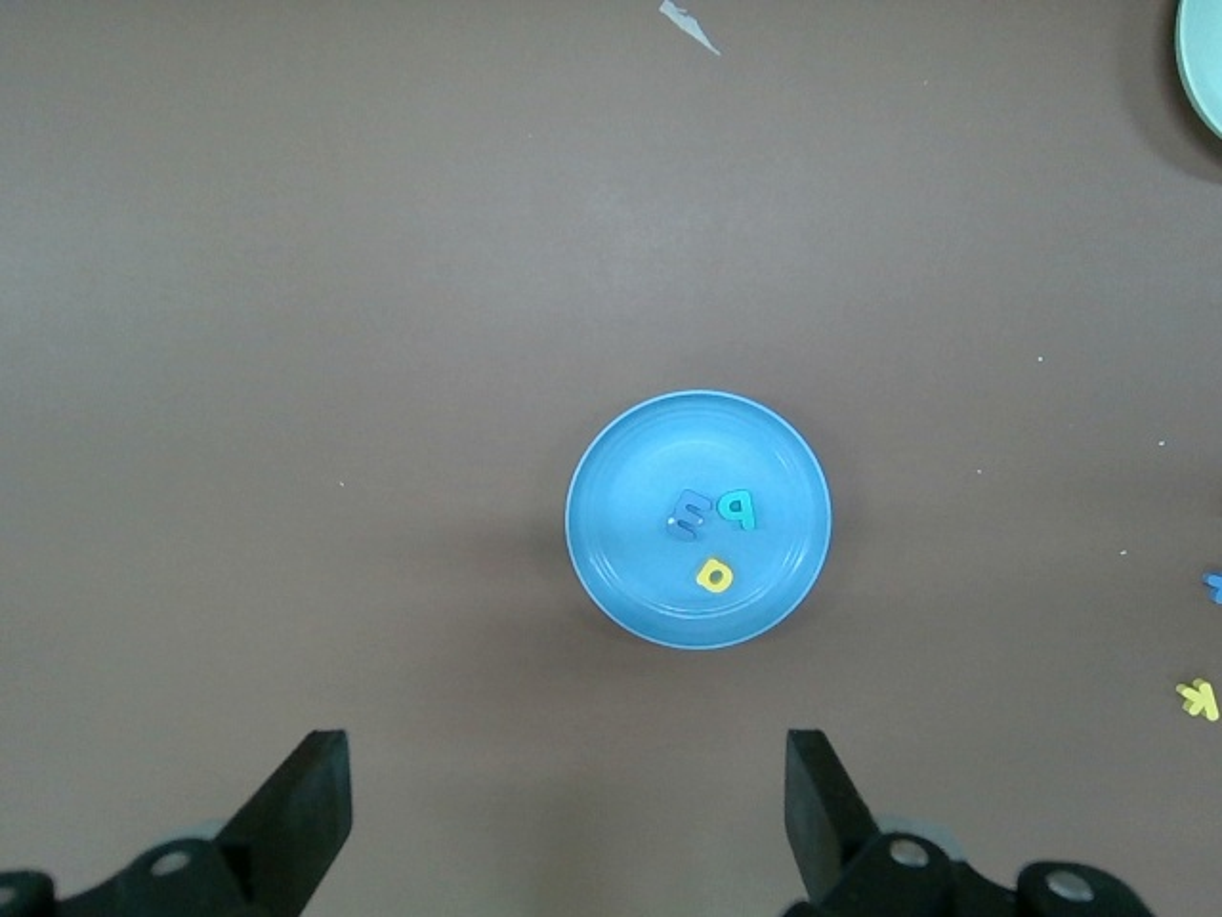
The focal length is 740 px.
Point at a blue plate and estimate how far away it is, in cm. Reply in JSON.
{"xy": [697, 516], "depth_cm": 56.7}
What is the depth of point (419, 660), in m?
0.603
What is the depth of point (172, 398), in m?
0.581
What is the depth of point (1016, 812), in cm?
59.8
